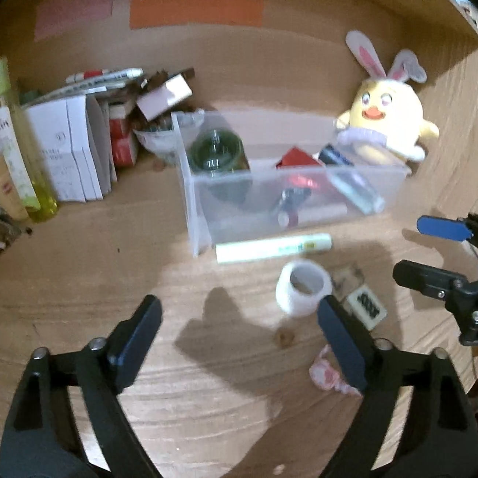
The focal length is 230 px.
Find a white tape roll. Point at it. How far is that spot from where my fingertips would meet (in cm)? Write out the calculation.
Where the fingertips would meet: pixel (239, 296), depth ≈ 13.1 cm
White tape roll: pixel (304, 282), depth ≈ 17.5 cm
Ahead = object depth − fingertip depth = 17.5 − 13.1 = 4.4 cm
Right of the fingertips ≈ 5.2 cm
Down from the fingertips ≈ 0.2 cm
Distance = √(ahead² + right² + down²) = √(4.4² + 5.2² + 0.2²) = 6.8 cm
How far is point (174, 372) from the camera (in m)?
0.125
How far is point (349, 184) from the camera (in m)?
0.191
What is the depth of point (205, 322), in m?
0.153
